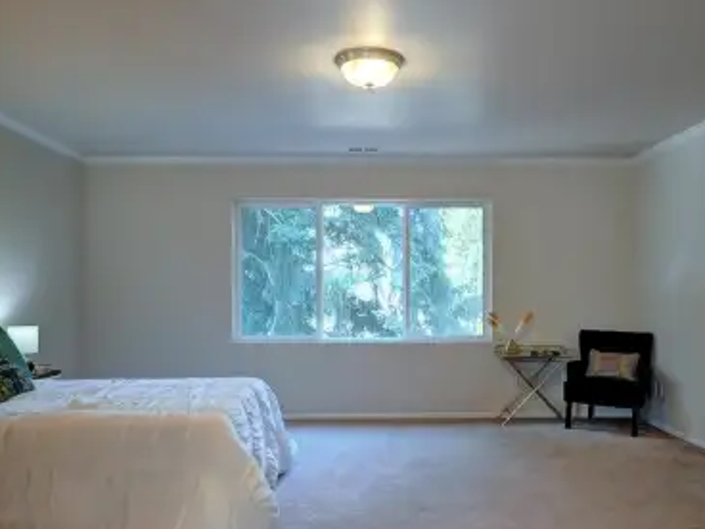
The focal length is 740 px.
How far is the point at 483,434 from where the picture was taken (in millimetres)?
5642

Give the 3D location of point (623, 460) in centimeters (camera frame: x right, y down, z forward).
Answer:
(178, 129, 473)

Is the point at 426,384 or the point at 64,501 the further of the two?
the point at 426,384

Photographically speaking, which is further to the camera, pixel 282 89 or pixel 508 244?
pixel 508 244

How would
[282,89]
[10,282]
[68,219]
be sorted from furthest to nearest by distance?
1. [68,219]
2. [10,282]
3. [282,89]

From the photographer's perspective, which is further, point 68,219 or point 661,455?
point 68,219

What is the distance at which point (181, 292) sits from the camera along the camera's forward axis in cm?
645

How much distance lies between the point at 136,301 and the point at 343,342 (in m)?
1.82

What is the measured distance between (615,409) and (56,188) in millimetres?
4892

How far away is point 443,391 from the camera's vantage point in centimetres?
633

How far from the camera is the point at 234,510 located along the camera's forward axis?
2.90m

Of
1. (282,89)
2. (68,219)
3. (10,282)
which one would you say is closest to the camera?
(282,89)

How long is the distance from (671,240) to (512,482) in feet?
8.28

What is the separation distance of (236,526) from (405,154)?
398 cm

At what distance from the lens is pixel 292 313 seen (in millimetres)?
6500

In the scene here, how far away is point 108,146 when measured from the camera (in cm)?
602

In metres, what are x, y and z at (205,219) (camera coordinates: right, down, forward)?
(-1.25, -0.38, 6.44)

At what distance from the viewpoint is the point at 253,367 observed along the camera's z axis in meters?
6.41

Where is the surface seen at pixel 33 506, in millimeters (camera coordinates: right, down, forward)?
(-1303, 994, 3034)

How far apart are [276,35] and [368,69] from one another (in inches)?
17.6

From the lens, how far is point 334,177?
21.1 feet

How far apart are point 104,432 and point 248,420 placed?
69 cm

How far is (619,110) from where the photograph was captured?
4652mm
